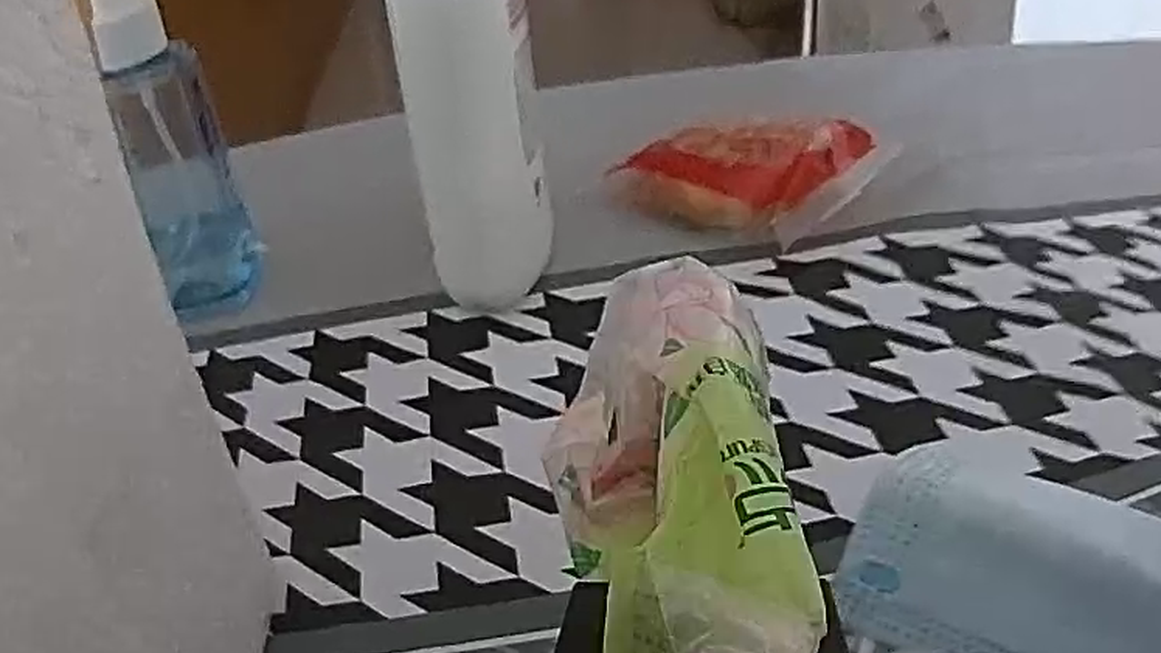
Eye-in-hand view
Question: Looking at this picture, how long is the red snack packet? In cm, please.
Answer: The estimated length of the red snack packet is 8.5 cm.

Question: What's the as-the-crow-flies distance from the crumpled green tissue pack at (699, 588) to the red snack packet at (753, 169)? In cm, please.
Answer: The crumpled green tissue pack and the red snack packet are 22.7 cm apart.

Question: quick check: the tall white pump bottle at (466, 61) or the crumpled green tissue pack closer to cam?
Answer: Measured from the camera, the closer of the tall white pump bottle at (466, 61) and the crumpled green tissue pack is the crumpled green tissue pack.

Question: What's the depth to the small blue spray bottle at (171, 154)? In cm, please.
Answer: In camera coordinates, the small blue spray bottle at (171, 154) has a depth of 26.0 cm.

